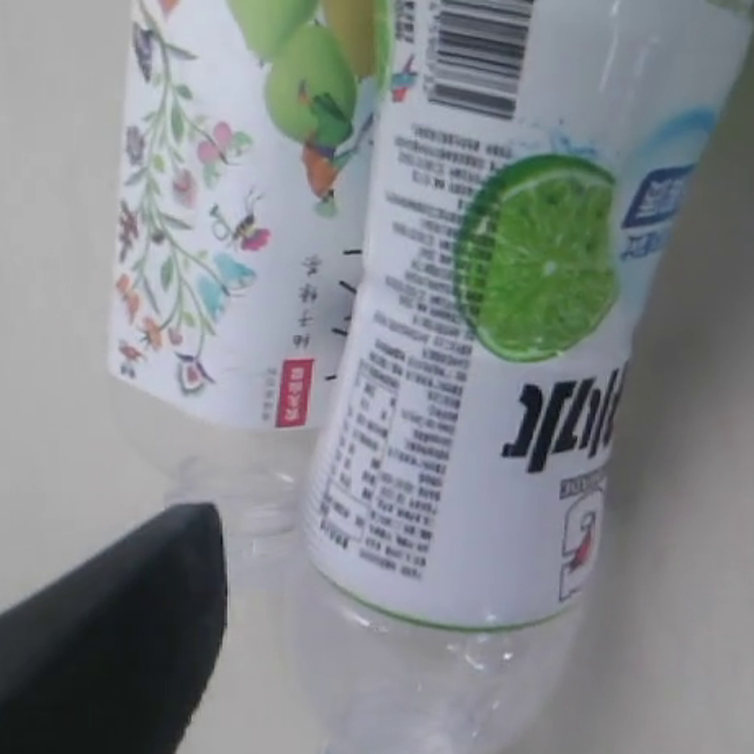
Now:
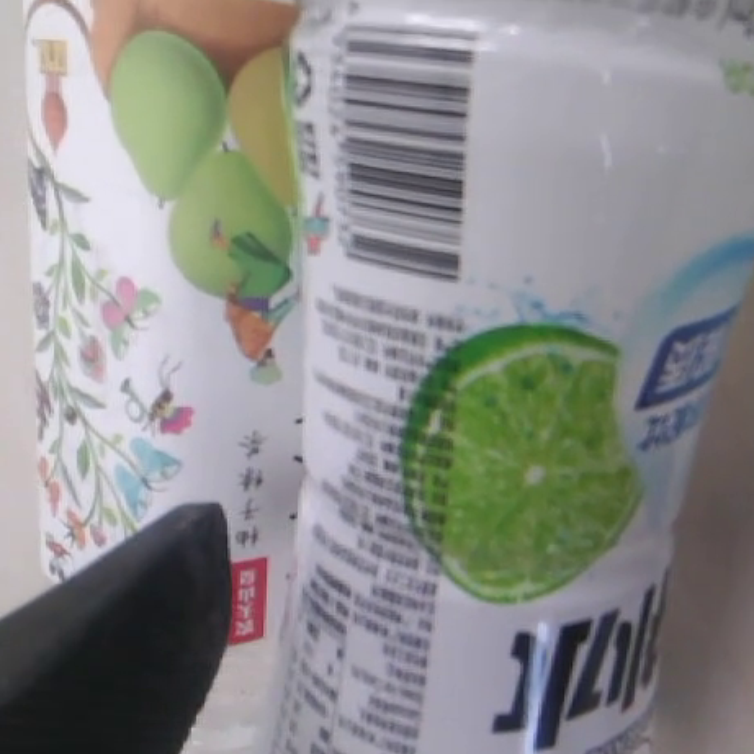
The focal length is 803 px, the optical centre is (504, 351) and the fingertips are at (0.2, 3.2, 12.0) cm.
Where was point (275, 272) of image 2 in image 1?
[342, 127]
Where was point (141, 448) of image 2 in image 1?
[223, 262]
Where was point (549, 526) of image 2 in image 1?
[554, 307]
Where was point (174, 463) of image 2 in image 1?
[250, 274]
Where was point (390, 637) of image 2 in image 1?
[433, 386]
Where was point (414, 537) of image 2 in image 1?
[458, 312]
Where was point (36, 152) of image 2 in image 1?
[145, 17]
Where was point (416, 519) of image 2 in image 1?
[461, 298]
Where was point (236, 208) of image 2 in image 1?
[319, 72]
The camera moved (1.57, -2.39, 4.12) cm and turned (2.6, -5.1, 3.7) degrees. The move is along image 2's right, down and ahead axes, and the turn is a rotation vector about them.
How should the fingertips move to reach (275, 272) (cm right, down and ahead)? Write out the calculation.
Match in image 1: (342, 127)
Lens distortion: small
With the camera's turn undone = (342, 127) rotated by (-2.6, 5.1, -3.7) degrees = (404, 177)
Disparity in x = 404 - 275 = 129 px
Pixels from centre = 404 - 504 = -100 px
Depth = (focal length * move right - pixels from centre * move ahead) / disparity = (803 * 1.57 - (-100) * 4.12) / 129 = (1260.71 - (-412)) / 129 = 1672.71 / 129 = 13.0 cm
Right of the camera = (x - centre x) * depth / focal length = (275 - 504) * 13.0 / 803 = -3.7 cm
Down from the camera = (y - centre y) * depth / focal length = (272 - 351) * 13.0 / 803 = -1.3 cm
Offset = (right, down, depth) - fingertips = (-3.7, -1.3, 13.0) - (0.2, 3.2, 12.0) = (-3.9, -4.5, 1.0) cm
Between the fingers? no
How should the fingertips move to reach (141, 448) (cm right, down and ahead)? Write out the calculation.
Match in image 1: (223, 262)
Lens distortion: small
With the camera's turn undone = (223, 262) rotated by (-2.6, 5.1, -3.7) degrees = (298, 316)
Disparity in x = 298 - 141 = 157 px
Pixels from centre = 298 - 504 = -206 px
Depth = (focal length * move right - pixels from centre * move ahead) / disparity = (803 * 1.57 - (-206) * 4.12) / 157 = (1260.71 - (-848.72)) / 157 = 2109.43 / 157 = 13.4 cm
Right of the camera = (x - centre x) * depth / focal length = (141 - 504) * 13.4 / 803 = -6.1 cm
Down from the camera = (y - centre y) * depth / focal length = (448 - 351) * 13.4 / 803 = 1.6 cm
Offset = (right, down, depth) - fingertips = (-6.1, 1.6, 13.4) - (0.2, 3.2, 12.0) = (-6.3, -1.6, 1.4) cm
Between the fingers? no
